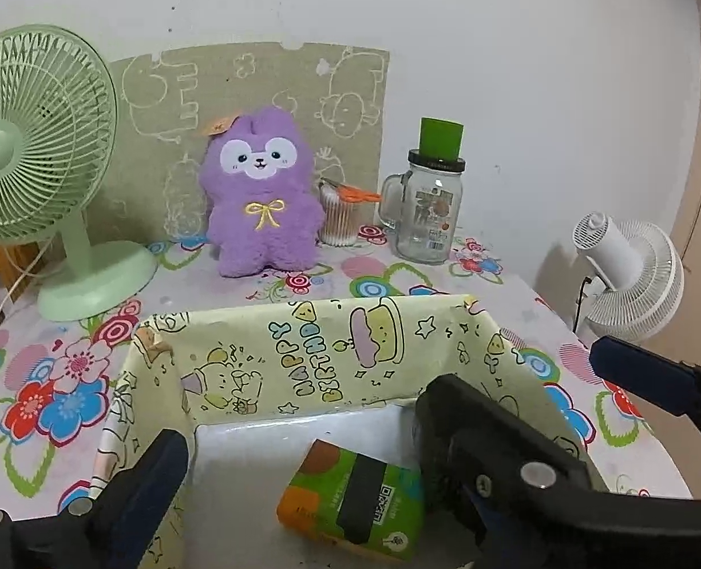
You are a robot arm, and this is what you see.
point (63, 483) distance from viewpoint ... 15.2 cm.
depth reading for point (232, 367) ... 18.6 cm.
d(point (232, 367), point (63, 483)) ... 16.0 cm.
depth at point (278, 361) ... 19.0 cm.
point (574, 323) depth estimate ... 64.0 cm.
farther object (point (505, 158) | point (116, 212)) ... Point (505, 158).
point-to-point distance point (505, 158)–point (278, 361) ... 58.3 cm.
